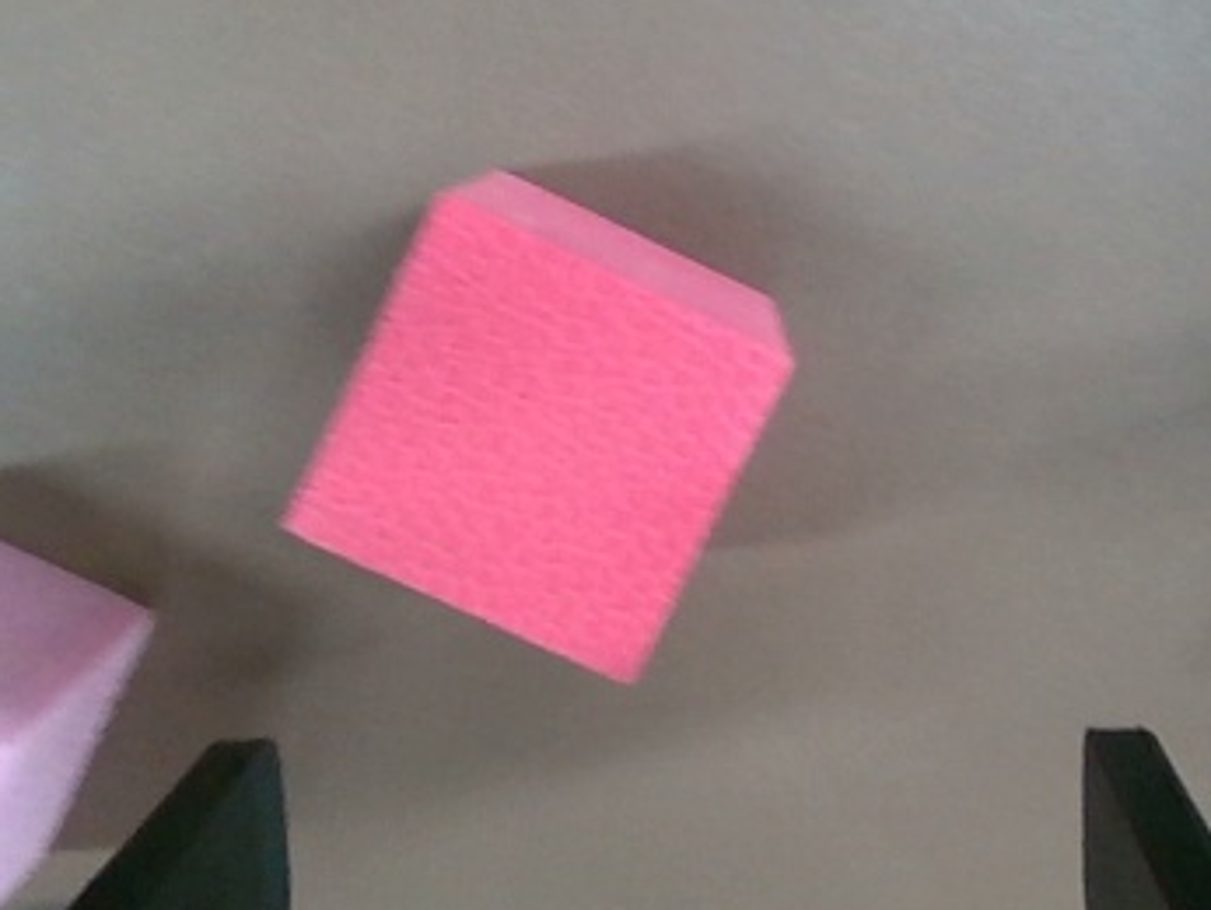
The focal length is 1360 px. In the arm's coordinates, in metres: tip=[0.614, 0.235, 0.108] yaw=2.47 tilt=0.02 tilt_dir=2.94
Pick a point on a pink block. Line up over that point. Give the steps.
Pink block: at (561, 397)
Where the gripper would land: (697, 606)
Offset right in the image ≈ -0.020 m
Offset up in the image ≈ 0.035 m
Image right, in the arm's axes = (cos(yaw), sin(yaw)) = (cos(2.47), sin(2.47)) = (-0.783, 0.622)
Image up, in the arm's axes = (-sin(yaw), cos(yaw)) = (-0.622, -0.783)
Move = offset right × image right + offset up × image up = -0.020 × (-0.783, 0.622) + 0.035 × (-0.622, -0.783) = (-0.006, -0.040) m
Target = tip + move = (0.614, 0.235) + (-0.006, -0.040) = (0.608, 0.195) m
Length of the move = √((-0.006)² + (-0.040)²) = 0.040 m
Lined up to begin with (within 0.02 m)? 0.040 ≥ 0.02, so no
